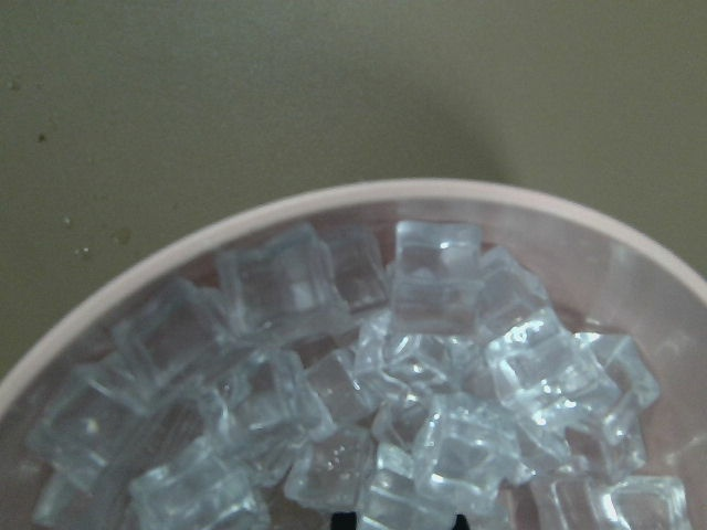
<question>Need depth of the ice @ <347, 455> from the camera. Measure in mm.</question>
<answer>151 mm.</answer>
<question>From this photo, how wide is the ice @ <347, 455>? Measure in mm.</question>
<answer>20 mm.</answer>
